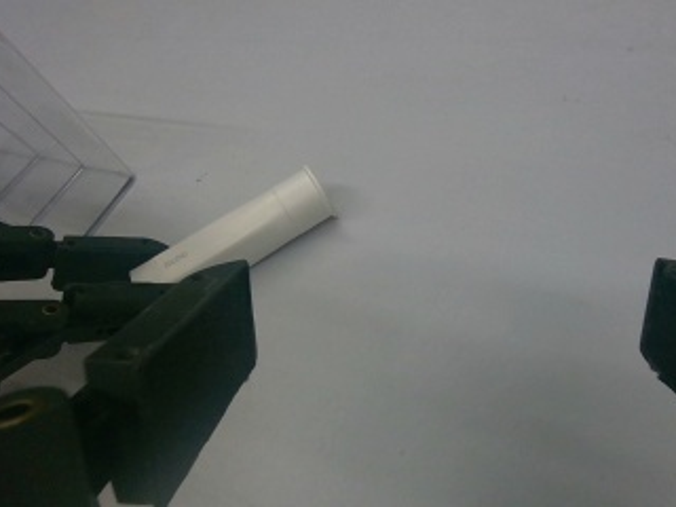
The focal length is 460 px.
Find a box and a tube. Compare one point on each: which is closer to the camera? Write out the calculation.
Box: pixel (24, 159), depth ≈ 21.8 cm
Tube: pixel (265, 222), depth ≈ 19.1 cm
Comparison: 19.1 < 21.8
Closer to the camera: tube
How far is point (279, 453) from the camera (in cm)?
15.8
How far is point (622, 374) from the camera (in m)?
0.152
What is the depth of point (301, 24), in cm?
31.7
